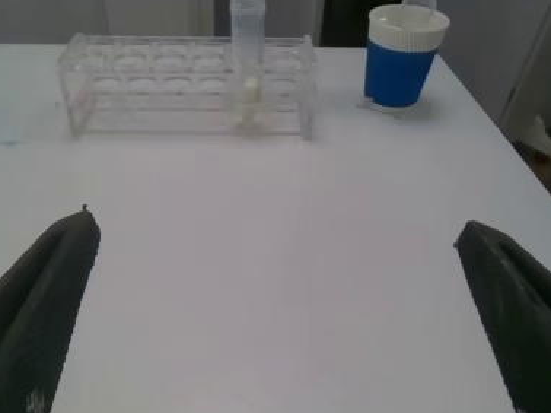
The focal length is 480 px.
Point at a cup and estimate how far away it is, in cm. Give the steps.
Position in the image: (408, 26)
Edge pixels: (368, 55), (432, 59)
Size in pixels = √((432 - 368)² + (59 - 55)²) = 64 px
Real size ≈ 6.3 cm
Depth = focal length × real size / size in pixels = 480 × 6.3 / 64 = 47.2 cm
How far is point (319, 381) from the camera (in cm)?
27.5
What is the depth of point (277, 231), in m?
0.368
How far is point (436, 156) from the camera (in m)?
0.445
